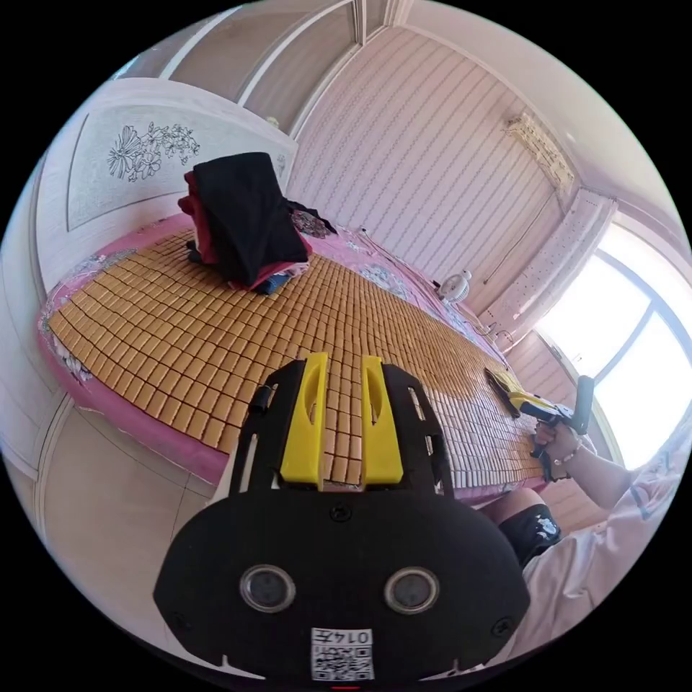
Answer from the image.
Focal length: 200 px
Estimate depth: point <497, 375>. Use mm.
830 millimetres

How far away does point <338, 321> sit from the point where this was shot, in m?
0.516 metres

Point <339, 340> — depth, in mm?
459 millimetres

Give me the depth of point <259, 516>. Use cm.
4.3 centimetres

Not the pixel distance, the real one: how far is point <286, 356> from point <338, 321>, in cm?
20.2 centimetres

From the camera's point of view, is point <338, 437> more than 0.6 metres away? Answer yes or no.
No

